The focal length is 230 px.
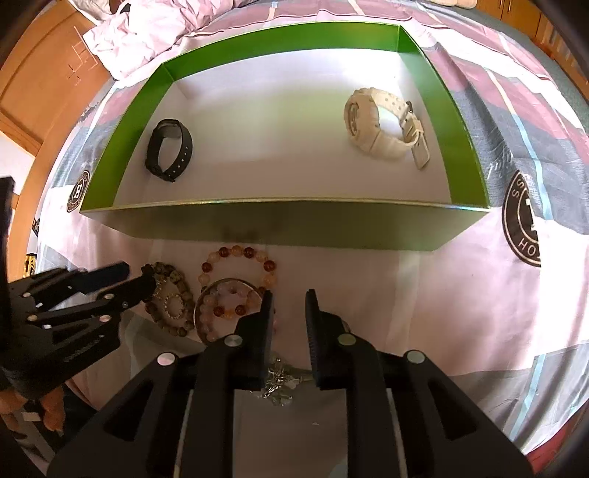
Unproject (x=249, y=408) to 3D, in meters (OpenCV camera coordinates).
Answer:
(-0.030, 0.123, 0.130)

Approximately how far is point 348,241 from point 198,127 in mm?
208

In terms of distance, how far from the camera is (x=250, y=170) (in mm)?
185

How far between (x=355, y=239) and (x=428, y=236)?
0.044m

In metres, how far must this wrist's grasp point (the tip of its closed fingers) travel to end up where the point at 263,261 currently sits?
0.043

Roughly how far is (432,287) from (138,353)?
0.827 feet

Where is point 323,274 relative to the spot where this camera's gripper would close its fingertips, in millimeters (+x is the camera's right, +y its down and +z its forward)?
(21, -14, 21)

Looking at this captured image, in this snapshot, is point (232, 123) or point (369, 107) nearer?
point (369, 107)

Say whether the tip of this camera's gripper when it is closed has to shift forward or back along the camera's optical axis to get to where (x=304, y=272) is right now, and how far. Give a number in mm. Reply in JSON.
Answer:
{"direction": "forward", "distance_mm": 24}

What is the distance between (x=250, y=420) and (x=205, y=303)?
9.7 cm

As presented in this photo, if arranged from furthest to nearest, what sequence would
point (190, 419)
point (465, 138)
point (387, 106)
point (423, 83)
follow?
point (387, 106) > point (423, 83) > point (465, 138) > point (190, 419)

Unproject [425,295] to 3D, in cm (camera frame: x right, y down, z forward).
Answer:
(9.1, 3.8, 13.1)

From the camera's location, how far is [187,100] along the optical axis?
244 mm

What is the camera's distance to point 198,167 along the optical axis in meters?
0.199

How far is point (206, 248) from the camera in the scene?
17.3 centimetres

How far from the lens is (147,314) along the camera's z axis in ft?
0.549

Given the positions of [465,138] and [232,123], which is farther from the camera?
[232,123]

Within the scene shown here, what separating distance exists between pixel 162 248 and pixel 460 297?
0.247 m

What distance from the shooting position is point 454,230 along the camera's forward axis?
96mm

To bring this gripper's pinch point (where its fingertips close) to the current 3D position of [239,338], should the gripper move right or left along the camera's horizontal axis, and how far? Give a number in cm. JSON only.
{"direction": "left", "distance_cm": 2.1}

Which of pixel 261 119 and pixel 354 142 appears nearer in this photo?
pixel 354 142

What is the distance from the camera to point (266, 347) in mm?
79

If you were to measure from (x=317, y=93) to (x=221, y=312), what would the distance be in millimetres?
225

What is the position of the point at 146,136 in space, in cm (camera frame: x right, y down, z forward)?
(-15.9, -11.5, 19.5)

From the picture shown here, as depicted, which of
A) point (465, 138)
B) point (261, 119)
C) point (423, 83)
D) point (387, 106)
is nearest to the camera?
point (465, 138)

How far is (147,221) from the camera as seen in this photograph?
0.437 feet

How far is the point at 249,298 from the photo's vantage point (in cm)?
15.5
